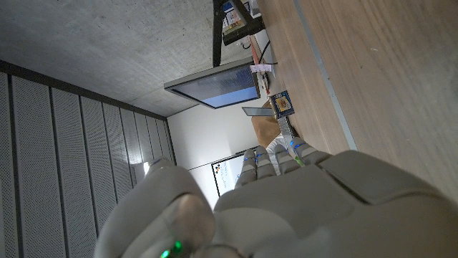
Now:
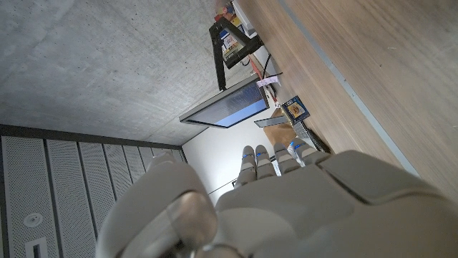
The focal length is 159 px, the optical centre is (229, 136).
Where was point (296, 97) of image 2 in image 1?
[286, 91]
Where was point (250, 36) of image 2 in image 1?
[253, 16]
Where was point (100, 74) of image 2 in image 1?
[84, 15]
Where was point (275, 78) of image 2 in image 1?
[270, 67]
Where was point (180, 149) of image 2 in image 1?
[165, 120]
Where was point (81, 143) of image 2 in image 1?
[54, 90]
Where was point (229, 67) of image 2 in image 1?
[226, 44]
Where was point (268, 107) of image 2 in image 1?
[258, 96]
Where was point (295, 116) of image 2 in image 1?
[280, 110]
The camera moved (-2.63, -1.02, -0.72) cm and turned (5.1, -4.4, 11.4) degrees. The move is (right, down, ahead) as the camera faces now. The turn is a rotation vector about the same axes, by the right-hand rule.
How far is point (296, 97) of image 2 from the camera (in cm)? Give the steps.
Match in image 1: (286, 91)
Lens distortion: small
Without the rotation = (286, 91) rotated by (-5.1, 4.4, -11.4) degrees = (290, 93)
Disparity in x = 290 - 296 = -6 px, too small to triangulate
Estimated depth ≈ 65.0 cm
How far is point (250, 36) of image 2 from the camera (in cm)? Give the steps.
Match in image 1: (253, 16)
Lens distortion: small, but non-square pixels can throw off triangulation
Estimated depth ≈ 74.3 cm
